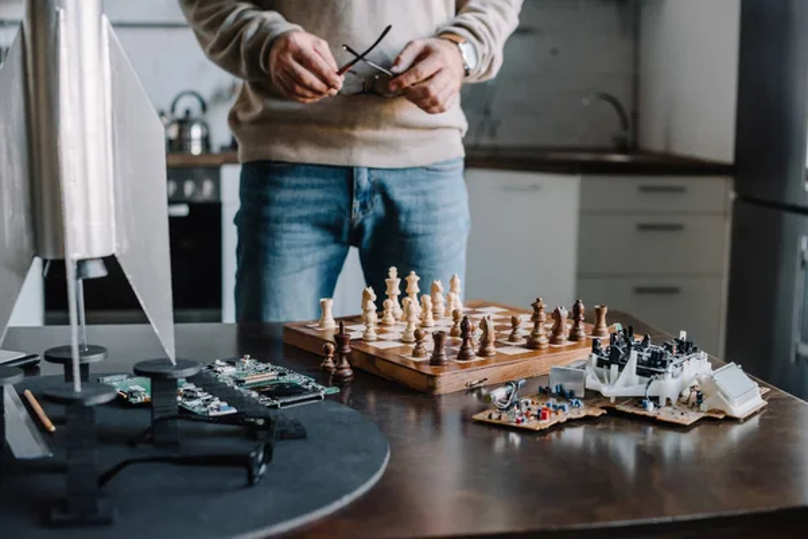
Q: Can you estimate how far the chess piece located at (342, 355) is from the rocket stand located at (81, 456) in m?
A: 0.55 m.
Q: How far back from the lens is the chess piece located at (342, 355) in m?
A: 2.05 m.
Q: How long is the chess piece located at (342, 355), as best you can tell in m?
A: 0.08 m.
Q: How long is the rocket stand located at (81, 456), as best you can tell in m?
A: 0.14 m.
